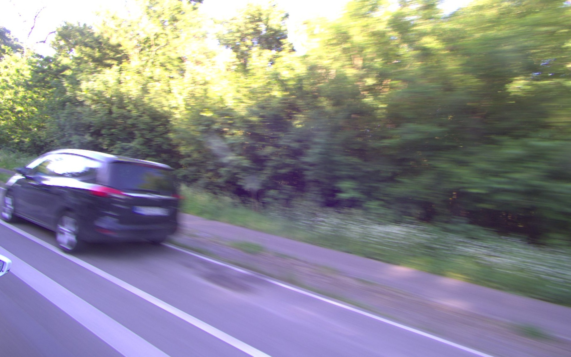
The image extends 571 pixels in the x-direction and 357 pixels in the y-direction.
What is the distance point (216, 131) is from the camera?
13281mm

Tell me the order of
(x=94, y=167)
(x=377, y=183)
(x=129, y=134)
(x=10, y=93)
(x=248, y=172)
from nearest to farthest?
(x=94, y=167) < (x=377, y=183) < (x=248, y=172) < (x=129, y=134) < (x=10, y=93)

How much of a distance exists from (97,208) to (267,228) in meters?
6.04

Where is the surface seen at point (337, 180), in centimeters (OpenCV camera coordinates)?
(172, -20, 990)

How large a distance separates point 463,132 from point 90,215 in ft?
31.7

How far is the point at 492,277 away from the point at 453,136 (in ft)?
13.7

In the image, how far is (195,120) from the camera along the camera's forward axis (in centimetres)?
1363

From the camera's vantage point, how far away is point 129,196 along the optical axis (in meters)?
4.76

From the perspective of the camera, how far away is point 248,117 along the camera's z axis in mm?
13500

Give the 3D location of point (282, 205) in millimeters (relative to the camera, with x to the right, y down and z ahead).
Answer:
(-160, 745, 11763)

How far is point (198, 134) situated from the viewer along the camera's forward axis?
50.1 ft

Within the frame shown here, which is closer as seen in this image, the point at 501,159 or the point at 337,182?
the point at 501,159

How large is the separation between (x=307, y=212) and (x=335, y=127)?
356 cm

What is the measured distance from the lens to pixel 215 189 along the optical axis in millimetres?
14832

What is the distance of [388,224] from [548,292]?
3.74 m

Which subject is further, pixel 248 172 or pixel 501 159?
pixel 248 172

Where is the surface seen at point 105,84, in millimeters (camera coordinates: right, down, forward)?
(-10145, -5474, 16439)

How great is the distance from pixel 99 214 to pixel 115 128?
49.8ft

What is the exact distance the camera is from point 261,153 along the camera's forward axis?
1191cm

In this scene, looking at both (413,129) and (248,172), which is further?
(248,172)

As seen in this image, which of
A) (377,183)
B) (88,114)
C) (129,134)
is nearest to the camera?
(377,183)

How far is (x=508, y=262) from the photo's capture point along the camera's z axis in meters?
6.85

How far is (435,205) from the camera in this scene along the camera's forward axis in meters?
10.3
